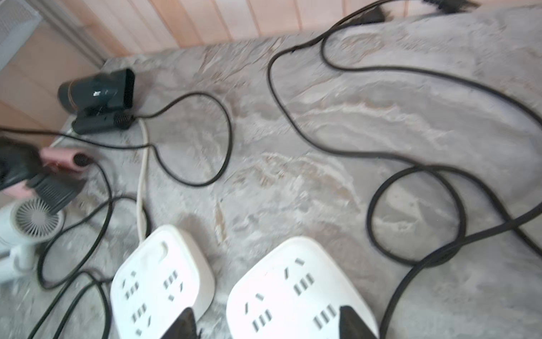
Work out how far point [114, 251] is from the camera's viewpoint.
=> The distance between the lens and point [114, 251] is 315 mm.
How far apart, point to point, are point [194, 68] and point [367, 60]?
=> The distance separating point [194, 68] and point [367, 60] is roughly 298 mm.
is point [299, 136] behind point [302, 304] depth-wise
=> Yes
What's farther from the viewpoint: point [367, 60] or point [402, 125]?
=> Given point [367, 60] and point [402, 125], the farther one from the lens is point [367, 60].
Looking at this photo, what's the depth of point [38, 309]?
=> The depth at point [38, 309] is 320 mm.
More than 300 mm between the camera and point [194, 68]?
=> Yes
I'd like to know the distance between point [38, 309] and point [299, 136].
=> The distance separating point [38, 309] and point [299, 136] is roughly 420 mm.
